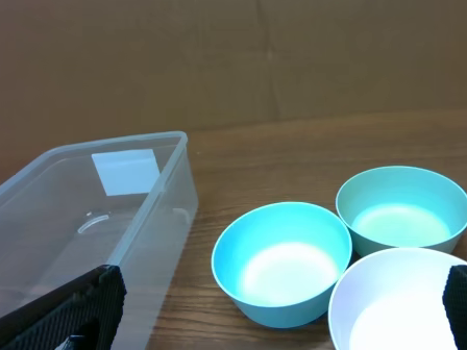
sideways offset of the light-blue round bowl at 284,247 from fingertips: right 0.003 m
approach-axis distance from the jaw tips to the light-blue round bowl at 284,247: 0.204 m
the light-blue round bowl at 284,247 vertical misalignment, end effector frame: down 0.151 m
